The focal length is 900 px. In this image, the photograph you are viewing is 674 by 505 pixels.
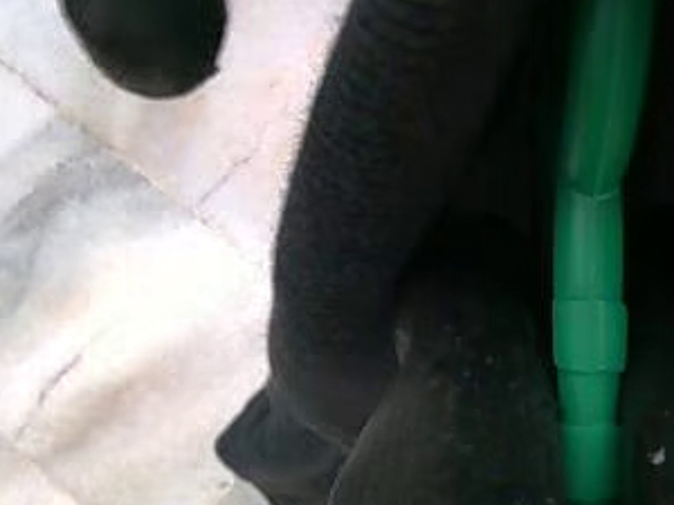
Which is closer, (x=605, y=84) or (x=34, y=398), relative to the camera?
(x=605, y=84)

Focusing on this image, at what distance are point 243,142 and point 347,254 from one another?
31.69 inches

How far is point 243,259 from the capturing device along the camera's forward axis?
0.851 meters

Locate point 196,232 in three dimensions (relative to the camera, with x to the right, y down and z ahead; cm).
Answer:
(-12.7, -1.9, 86.1)

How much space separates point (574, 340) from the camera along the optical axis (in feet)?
0.222

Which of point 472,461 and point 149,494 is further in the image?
point 149,494

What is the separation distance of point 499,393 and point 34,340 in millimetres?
835

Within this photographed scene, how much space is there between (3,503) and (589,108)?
32.95 inches

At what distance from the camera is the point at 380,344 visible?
0.091 meters

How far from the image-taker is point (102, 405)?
0.828 m

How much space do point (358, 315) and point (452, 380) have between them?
2.2cm

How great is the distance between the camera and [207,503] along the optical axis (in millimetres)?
797

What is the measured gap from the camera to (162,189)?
0.872 metres

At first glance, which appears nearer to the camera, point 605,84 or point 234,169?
point 605,84

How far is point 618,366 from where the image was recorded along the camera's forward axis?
0.219 feet

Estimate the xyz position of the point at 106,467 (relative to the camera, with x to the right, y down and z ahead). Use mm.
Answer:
(-193, 184, 814)

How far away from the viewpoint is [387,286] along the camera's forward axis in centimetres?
8.4
